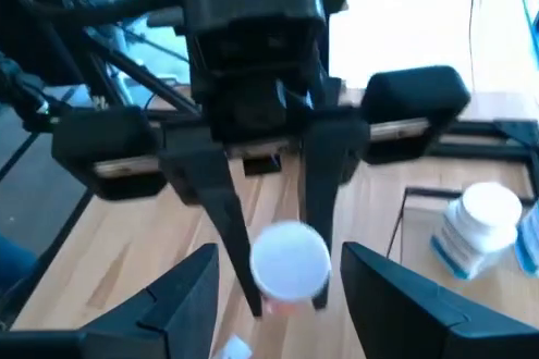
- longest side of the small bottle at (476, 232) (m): 0.084
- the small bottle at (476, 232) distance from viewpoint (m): 0.272
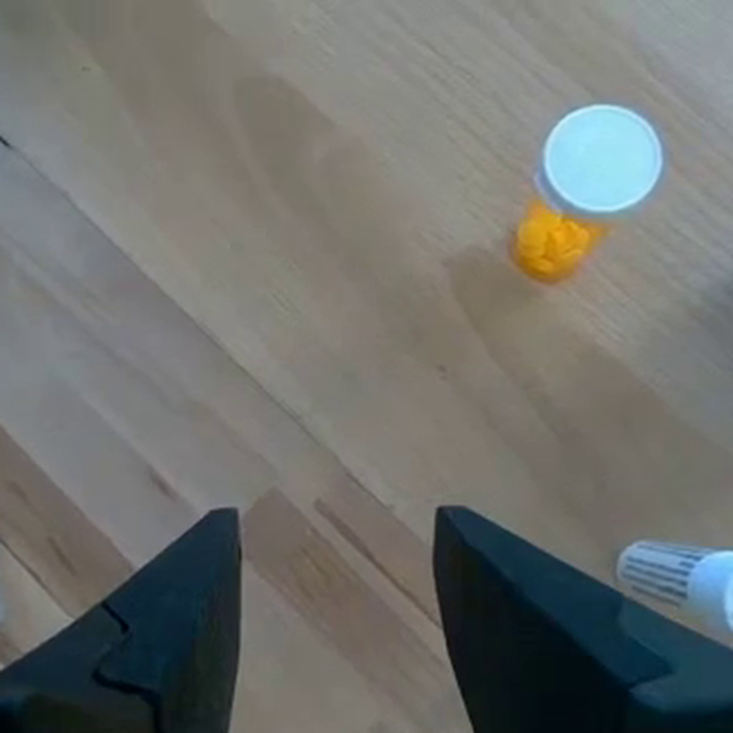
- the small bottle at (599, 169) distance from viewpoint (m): 0.169
